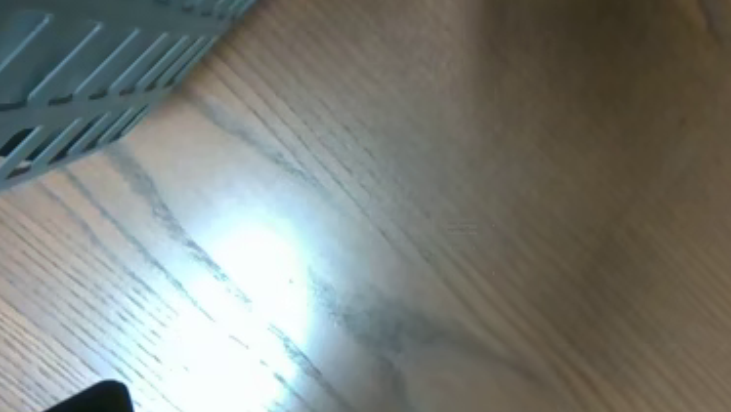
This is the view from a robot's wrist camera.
Q: Depth of pixel (655,297) from the viewer in metres?
A: 0.307 meters
Q: I want to know how far pixel (628,161) is from the camera. Answer in metres.
A: 0.297 meters
Q: Can you estimate how far pixel (655,297) is from pixel (675,194) in metres?
A: 0.053 meters
Q: Give the depth of pixel (26,274) relative to the camera. Answer in metres.
A: 0.324 meters
Q: Any idea how far pixel (26,274) is from pixel (638,297) in metres?
A: 0.300 meters
